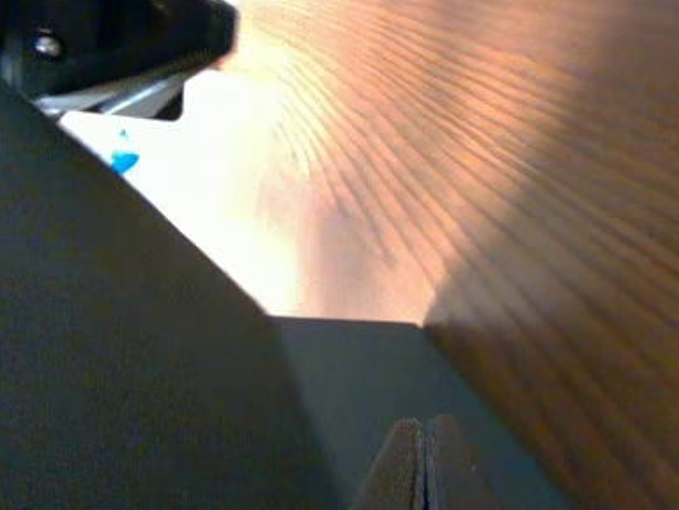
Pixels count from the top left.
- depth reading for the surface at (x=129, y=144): 125.1 centimeters
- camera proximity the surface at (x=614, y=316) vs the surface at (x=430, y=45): the surface at (x=614, y=316)
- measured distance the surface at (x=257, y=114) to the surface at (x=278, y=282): 22.2 centimeters
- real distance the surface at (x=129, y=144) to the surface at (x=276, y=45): 74.7 centimeters
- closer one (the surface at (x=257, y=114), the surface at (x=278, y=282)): the surface at (x=278, y=282)
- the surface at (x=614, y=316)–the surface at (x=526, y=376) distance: 5.1 centimeters
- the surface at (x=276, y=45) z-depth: 59.9 centimeters
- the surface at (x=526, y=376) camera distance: 22.1 centimeters
